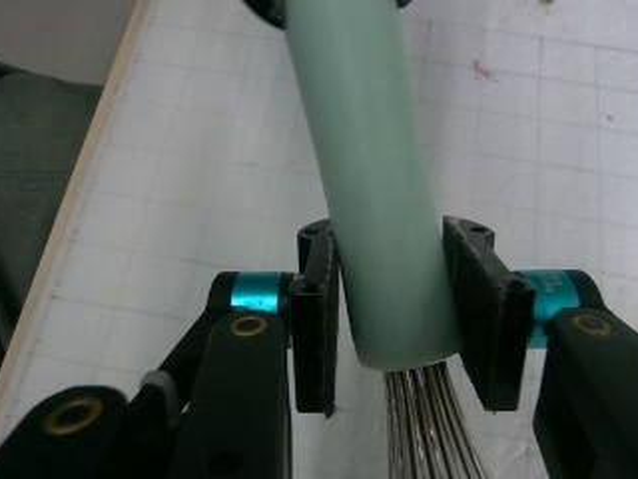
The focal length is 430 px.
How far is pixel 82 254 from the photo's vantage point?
160 mm

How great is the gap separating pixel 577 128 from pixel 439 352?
130 mm

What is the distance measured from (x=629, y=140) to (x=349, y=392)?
0.144 metres

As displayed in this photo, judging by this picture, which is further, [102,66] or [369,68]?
[102,66]

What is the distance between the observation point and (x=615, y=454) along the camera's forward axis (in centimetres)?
4.8

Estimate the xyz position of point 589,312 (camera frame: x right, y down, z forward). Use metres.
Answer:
(0.044, 0.012, 0.067)

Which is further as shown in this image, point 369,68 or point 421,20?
point 421,20

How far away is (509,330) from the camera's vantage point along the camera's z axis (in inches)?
2.76

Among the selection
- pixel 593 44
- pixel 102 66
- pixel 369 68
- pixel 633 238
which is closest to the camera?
pixel 369 68

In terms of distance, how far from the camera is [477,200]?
0.516ft

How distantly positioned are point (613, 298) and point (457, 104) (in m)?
0.092

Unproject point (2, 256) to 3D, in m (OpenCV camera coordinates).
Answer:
(-0.179, 0.010, 0.256)

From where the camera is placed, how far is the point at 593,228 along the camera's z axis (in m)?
0.152

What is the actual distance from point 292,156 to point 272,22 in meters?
0.071

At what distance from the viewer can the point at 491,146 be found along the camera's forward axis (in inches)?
6.45

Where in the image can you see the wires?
(427,420)

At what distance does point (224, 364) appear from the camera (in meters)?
0.061

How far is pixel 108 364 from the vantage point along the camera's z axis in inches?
5.82
